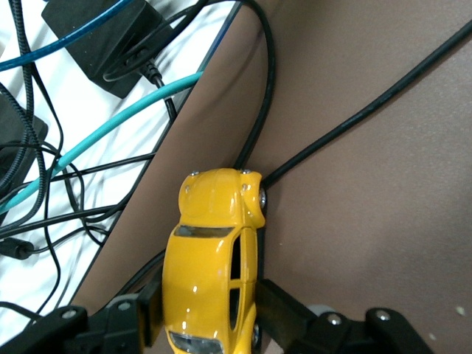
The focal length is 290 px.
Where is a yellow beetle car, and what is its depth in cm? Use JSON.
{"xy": [210, 261], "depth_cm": 12.7}
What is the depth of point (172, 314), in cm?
12.6
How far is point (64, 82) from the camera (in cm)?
33.7
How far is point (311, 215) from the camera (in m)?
0.153
